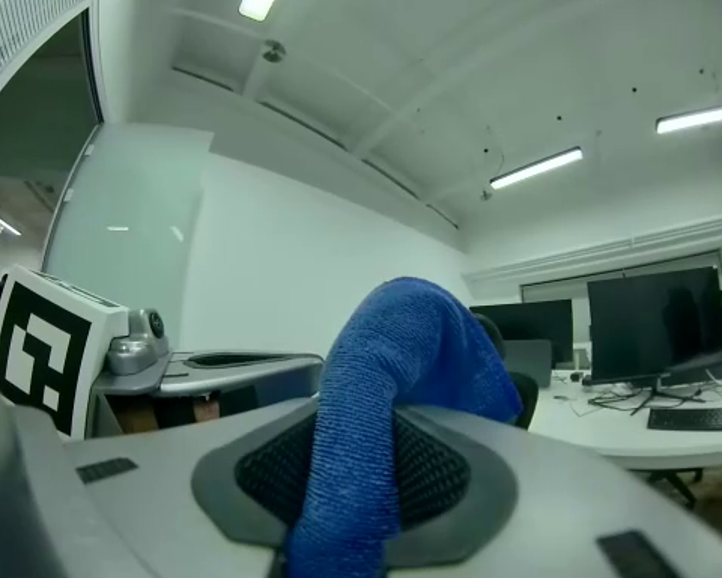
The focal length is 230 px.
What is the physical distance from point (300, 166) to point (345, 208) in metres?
0.704

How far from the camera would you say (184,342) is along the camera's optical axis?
133.7cm

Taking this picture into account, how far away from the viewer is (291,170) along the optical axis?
2.213 metres

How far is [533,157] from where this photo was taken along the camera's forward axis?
8.307ft

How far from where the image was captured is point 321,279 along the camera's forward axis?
211.2cm

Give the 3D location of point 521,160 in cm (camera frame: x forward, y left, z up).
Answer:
(265.1, -233.9, 185.9)

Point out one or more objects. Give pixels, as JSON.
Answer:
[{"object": "black keyboard", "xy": [707, 417]}, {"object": "dark monitor", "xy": [650, 324]}, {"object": "blue cloth", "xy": [378, 420]}]

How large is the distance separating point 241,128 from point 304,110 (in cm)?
84.0

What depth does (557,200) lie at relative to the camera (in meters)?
2.870

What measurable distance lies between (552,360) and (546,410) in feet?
1.964

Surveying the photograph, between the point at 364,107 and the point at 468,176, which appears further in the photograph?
the point at 468,176

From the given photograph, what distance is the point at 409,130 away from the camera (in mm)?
2473

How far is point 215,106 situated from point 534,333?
339.1 centimetres

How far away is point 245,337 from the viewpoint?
5.336ft

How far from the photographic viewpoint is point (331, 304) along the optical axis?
2.152 m

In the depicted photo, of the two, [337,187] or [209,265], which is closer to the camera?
[209,265]

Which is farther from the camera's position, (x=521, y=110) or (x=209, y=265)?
(x=521, y=110)

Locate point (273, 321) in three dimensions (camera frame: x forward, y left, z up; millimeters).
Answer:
(1780, 723, -268)
